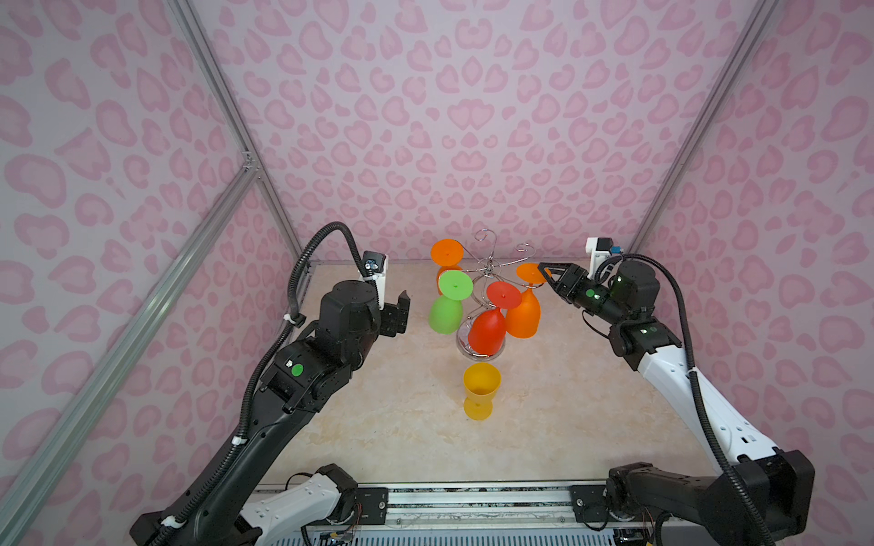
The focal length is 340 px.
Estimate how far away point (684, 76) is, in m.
0.813
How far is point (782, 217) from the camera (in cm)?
70.9
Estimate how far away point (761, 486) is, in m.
0.384
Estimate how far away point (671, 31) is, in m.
0.751
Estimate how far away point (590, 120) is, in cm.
89.7
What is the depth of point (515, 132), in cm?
92.3
